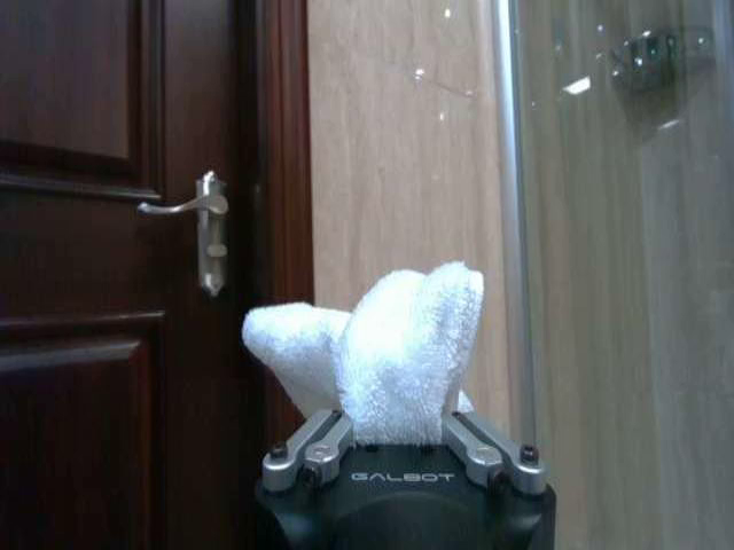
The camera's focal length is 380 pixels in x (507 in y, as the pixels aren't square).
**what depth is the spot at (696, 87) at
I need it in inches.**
24.4 in

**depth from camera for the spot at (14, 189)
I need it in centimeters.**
46.1 cm

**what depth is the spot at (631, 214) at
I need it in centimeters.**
69.3 cm

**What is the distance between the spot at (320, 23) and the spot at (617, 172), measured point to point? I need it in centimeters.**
59.8 cm

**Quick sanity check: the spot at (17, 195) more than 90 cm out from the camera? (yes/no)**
no

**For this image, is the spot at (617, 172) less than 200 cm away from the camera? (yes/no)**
yes

